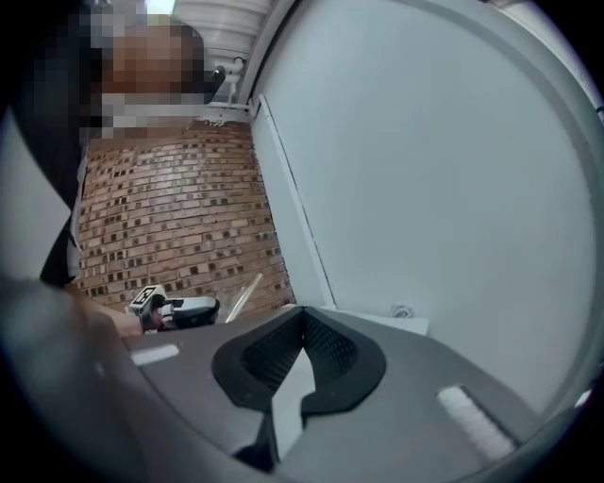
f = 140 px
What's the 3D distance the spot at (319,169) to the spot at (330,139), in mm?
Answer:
Around 122 millimetres.
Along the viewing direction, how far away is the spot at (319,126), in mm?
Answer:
Around 482 millimetres.
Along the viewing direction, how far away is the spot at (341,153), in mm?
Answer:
Around 433 millimetres.
